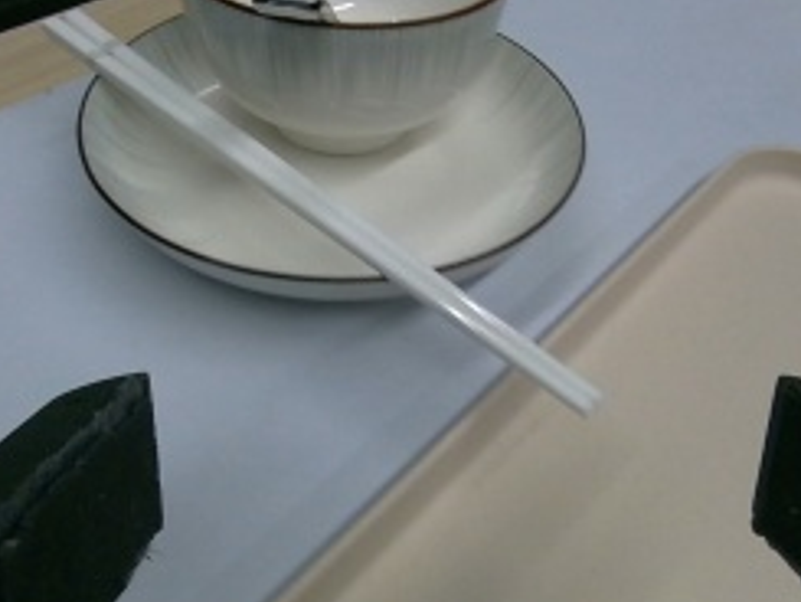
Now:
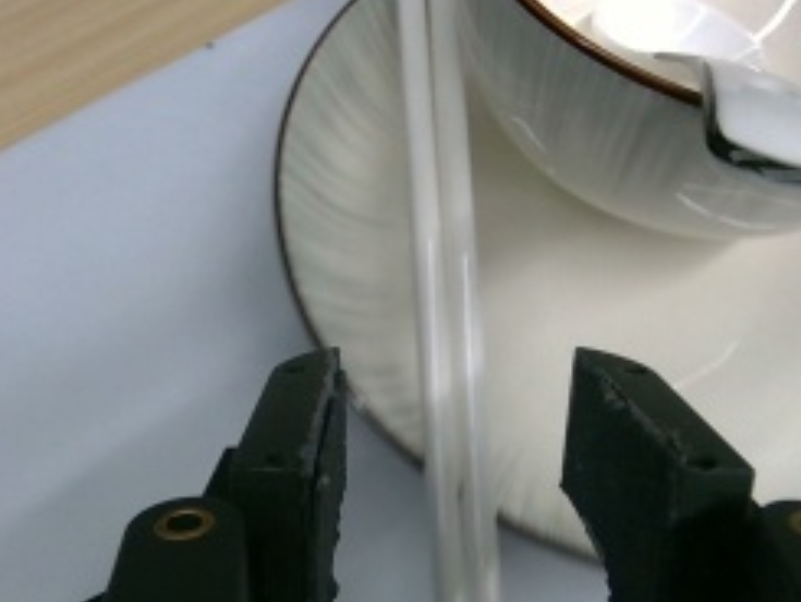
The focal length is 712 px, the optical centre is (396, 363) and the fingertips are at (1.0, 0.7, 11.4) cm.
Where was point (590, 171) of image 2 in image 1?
[264, 94]
